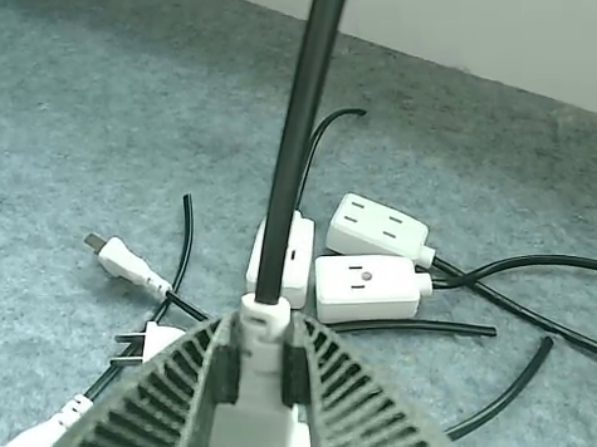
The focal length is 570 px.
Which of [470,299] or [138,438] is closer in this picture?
[138,438]

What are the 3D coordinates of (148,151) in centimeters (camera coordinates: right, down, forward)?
(-9.8, -4.7, 37.0)

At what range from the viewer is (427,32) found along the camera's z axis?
1.445 feet

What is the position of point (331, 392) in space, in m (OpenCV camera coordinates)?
(0.006, 0.030, 0.099)

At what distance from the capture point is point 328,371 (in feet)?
0.340

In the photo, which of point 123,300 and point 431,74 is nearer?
point 123,300

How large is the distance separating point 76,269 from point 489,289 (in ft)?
0.712

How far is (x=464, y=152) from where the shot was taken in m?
0.375

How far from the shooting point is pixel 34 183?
1.136 feet

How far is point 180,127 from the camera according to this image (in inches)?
15.26

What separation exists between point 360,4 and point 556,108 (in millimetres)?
172

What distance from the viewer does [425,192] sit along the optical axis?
0.348 m

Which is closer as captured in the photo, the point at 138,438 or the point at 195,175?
the point at 138,438

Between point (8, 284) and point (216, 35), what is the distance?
276mm

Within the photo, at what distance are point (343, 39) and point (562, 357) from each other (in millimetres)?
311

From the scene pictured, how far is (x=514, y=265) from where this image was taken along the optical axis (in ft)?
0.991

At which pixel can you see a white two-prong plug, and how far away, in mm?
(257, 423), 119 mm

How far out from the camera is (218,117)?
15.61 inches
